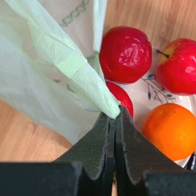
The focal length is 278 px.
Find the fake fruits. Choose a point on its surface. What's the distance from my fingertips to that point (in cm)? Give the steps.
Where the fingertips would meet: pixel (115, 114), depth ≈ 14.9 cm
Fake fruits: pixel (125, 54), depth ≈ 33.7 cm
Forward = object depth − fingertip depth = 33.7 − 14.9 = 18.8 cm
Right of the fingertips ≈ 1.1 cm
Down from the fingertips ≈ -4.9 cm
Total distance = √(forward² + right² + down²) = √(18.8² + 1.1² + (-4.9)²) = 19.5 cm
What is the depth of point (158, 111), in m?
0.358
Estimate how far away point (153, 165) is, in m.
0.077
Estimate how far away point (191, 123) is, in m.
0.351
